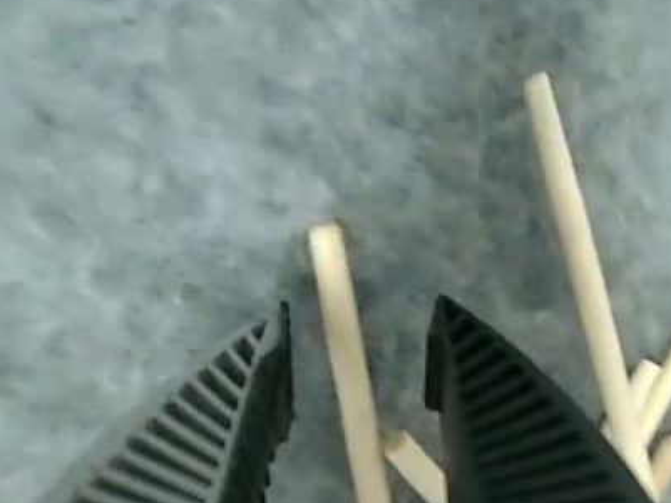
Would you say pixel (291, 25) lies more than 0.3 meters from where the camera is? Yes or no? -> No.
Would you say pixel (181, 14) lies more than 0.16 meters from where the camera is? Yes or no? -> No.
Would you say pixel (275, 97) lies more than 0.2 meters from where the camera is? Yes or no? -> No.
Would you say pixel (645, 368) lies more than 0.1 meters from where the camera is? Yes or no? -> Yes.
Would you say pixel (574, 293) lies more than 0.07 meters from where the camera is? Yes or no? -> Yes.
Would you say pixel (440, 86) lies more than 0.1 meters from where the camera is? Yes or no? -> Yes.
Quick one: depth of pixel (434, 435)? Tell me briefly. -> 0.153 meters from the camera.
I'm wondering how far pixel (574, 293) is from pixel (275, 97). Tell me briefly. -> About 0.074 meters, straight-line.
